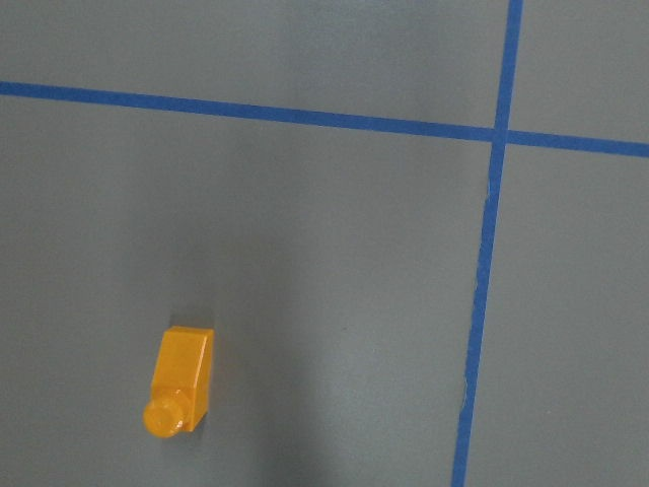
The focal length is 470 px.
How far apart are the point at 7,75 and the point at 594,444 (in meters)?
0.521

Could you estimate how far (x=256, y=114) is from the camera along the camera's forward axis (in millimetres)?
346

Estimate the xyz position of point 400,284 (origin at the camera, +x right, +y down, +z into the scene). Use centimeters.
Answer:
(5.6, 3.2, 35.1)

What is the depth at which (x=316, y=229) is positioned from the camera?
0.350 metres

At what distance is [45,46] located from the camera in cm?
34.6

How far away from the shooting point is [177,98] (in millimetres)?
346

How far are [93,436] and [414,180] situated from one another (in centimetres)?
31.2

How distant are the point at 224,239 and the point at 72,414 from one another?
178mm

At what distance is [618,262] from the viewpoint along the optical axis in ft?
1.143

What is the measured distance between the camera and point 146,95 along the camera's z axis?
0.346 m

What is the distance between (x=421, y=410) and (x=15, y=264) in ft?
1.069

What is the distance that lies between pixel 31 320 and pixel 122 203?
113 mm

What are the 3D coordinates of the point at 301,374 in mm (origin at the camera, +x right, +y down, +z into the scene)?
(-18, 101, 355)

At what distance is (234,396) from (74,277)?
0.150 meters

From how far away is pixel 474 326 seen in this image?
0.352 metres

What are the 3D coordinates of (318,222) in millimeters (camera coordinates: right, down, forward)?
(-5, -14, 349)

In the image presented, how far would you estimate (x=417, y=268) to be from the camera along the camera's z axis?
0.350m

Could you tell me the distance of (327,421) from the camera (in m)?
0.356
